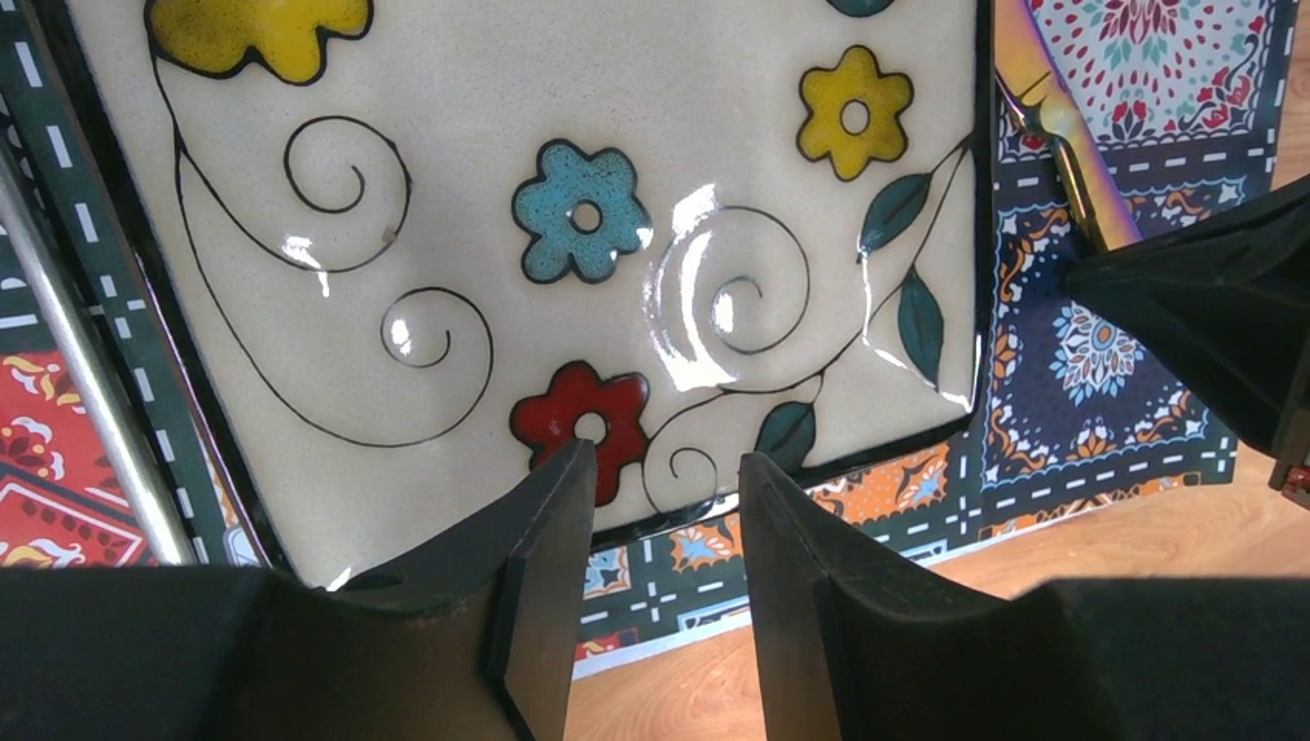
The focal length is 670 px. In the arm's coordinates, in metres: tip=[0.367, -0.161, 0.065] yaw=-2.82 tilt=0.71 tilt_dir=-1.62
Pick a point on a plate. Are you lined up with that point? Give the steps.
Plate: at (543, 224)
Going straight down, the gripper lands at: (624, 413)
Error right in the image ≈ -0.021 m
Error up in the image ≈ 0.050 m
Image right, in the arm's axes = (cos(yaw), sin(yaw)) = (cos(-2.82), sin(-2.82)) = (-0.949, -0.316)
Image up, in the arm's axes = (-sin(yaw), cos(yaw)) = (0.316, -0.949)
Move = error right × image right + error up × image up = -0.021 × (-0.949, -0.316) + 0.050 × (0.316, -0.949) = (0.036, -0.041) m
Target = tip + move = (0.367, -0.161) + (0.036, -0.041) = (0.403, -0.202) m
Length of the move = √(0.036² + (-0.041)²) = 0.055 m
Lined up (within 0.02 m)? 0.055 ≥ 0.02, so no
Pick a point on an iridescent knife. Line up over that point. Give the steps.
Iridescent knife: at (1043, 108)
Going straight down, the gripper lands at: (624, 413)
Error right in the image ≈ 0.135 m
Error up in the image ≈ 0.090 m
Image right, in the arm's axes = (cos(yaw), sin(yaw)) = (cos(-2.82), sin(-2.82)) = (-0.949, -0.316)
Image up, in the arm's axes = (-sin(yaw), cos(yaw)) = (0.316, -0.949)
Move = error right × image right + error up × image up = 0.135 × (-0.949, -0.316) + 0.090 × (0.316, -0.949) = (-0.100, -0.128) m
Target = tip + move = (0.367, -0.161) + (-0.100, -0.128) = (0.267, -0.289) m
Length of the move = √((-0.100)² + (-0.128)²) = 0.162 m
Lined up before moving (within 0.02 m)? 0.162 ≥ 0.02, so no
